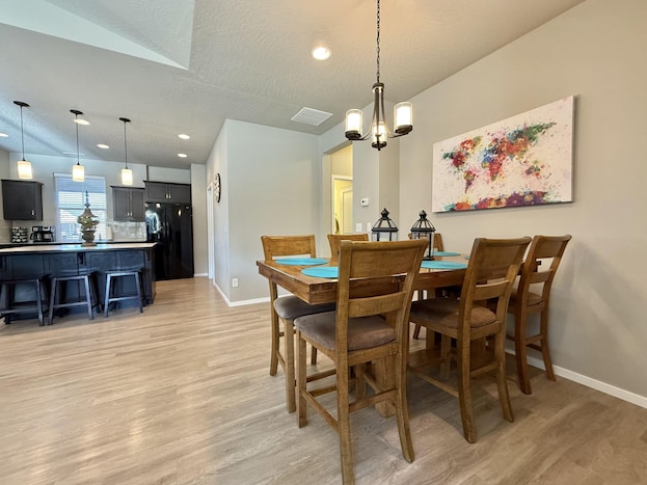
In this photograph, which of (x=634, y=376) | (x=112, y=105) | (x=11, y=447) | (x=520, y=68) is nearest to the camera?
(x=11, y=447)

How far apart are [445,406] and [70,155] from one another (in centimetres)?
759

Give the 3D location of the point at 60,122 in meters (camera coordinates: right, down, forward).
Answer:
(-3.70, -1.70, 3.75)

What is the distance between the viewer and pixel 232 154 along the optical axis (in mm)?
3759

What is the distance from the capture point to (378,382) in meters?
1.54

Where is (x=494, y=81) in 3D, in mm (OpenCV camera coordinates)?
(1487, -1399, 2319)

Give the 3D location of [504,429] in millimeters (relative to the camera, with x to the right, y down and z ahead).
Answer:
(976, 1010, 1448)

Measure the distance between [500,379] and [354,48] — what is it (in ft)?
8.56

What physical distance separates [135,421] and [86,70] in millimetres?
3062

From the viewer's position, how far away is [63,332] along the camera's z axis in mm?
2855

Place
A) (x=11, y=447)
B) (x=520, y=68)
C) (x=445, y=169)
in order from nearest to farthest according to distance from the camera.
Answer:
(x=11, y=447) → (x=520, y=68) → (x=445, y=169)

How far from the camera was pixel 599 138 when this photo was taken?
176 centimetres

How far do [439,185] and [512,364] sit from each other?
1.72 meters

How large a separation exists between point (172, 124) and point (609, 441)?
5.17 metres

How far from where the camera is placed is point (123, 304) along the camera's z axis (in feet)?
12.6

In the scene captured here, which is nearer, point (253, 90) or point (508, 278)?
point (508, 278)

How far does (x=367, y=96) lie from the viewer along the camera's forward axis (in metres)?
3.11

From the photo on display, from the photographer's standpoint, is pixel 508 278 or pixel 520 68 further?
pixel 520 68

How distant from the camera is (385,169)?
3.26 m

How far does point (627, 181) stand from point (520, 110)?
35.0 inches

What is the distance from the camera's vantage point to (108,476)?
118cm

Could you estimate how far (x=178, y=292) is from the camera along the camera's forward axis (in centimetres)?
480

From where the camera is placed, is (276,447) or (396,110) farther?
(396,110)
